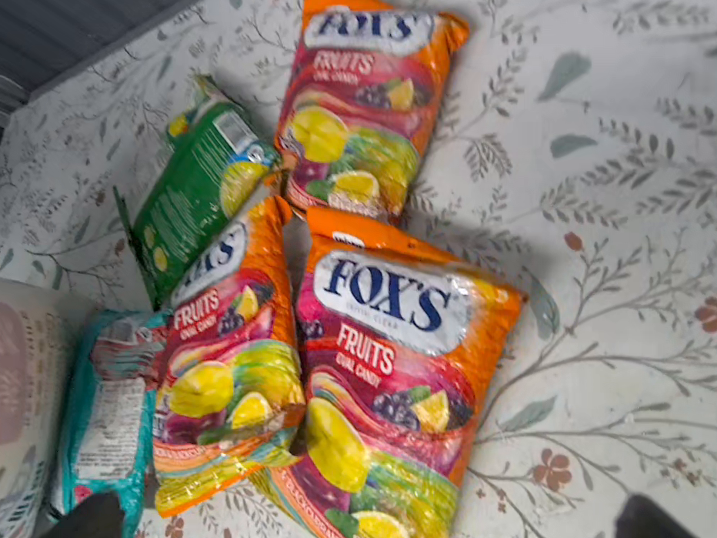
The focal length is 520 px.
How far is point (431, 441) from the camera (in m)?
0.23
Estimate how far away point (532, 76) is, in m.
0.28
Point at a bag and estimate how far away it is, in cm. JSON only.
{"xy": [371, 67], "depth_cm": 30.3}
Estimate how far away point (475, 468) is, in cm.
24.2
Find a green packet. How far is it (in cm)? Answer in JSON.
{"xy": [218, 166], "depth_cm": 36.4}
